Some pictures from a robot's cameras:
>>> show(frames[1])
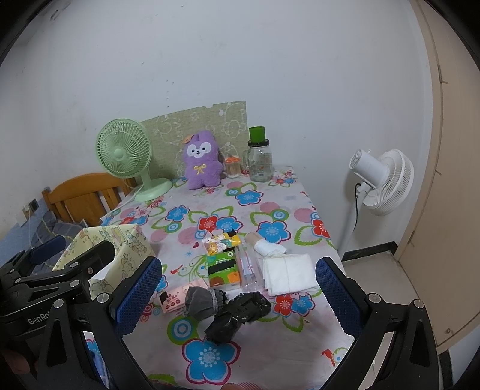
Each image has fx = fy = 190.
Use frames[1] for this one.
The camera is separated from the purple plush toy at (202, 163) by 0.622 meters.
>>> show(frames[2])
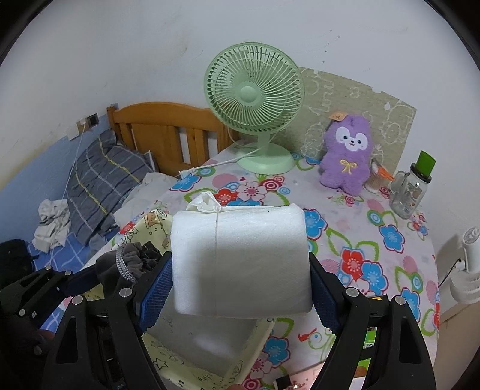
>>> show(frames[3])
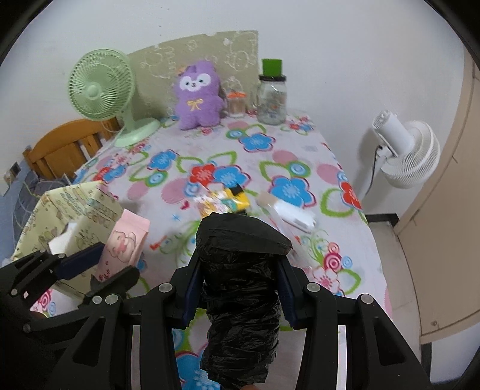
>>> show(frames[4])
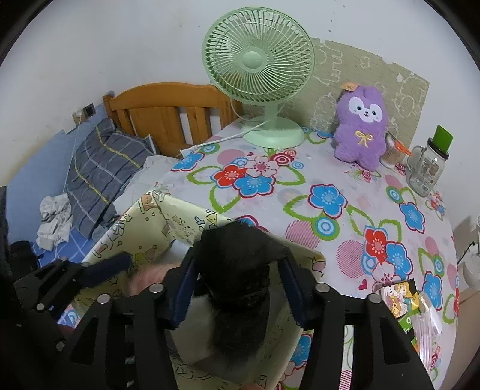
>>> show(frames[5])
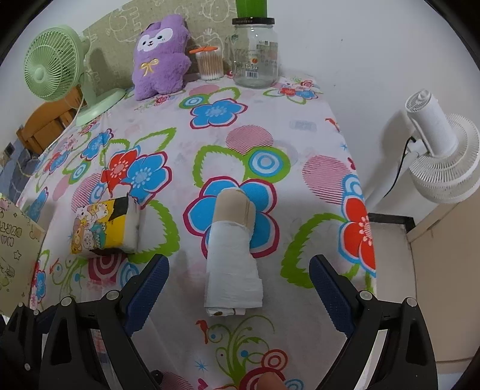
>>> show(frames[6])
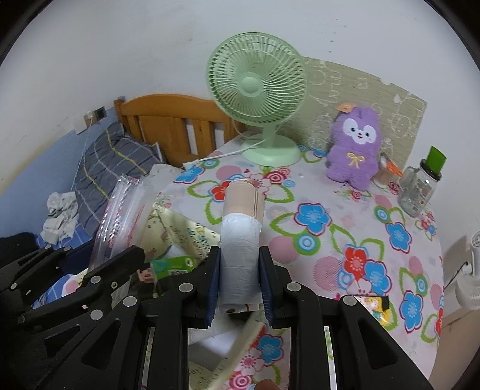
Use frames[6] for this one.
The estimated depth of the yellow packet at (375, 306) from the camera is 0.183 meters.
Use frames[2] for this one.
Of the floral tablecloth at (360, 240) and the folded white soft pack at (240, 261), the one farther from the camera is the floral tablecloth.
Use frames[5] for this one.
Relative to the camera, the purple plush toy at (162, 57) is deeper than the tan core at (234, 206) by 0.118 meters.
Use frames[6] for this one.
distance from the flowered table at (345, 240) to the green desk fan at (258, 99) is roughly 0.312 meters
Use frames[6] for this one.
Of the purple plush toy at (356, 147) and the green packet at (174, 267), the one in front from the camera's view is the green packet.
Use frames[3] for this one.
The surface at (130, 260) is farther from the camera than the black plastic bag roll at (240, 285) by 0.031 meters.
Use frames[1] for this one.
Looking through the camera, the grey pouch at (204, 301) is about 0.241 meters away.
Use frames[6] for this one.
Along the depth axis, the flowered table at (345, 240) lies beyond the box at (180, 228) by 0.073 meters.
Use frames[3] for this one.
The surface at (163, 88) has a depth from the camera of 0.504 meters.
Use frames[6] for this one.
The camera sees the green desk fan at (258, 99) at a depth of 0.313 meters.
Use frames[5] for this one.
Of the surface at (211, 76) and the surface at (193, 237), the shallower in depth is the surface at (193, 237).
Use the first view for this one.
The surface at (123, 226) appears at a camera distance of 0.332 meters.
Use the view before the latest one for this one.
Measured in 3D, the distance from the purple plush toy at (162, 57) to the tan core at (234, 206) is 0.349 meters.
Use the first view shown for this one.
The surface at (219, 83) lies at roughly 0.576 meters from the camera.
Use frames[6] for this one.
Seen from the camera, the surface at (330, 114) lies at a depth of 0.438 meters.
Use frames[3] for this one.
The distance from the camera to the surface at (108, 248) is 0.132 meters.
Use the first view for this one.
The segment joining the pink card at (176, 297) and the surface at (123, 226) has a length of 0.185 meters.
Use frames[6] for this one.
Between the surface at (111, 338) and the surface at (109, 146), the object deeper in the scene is the surface at (109, 146).
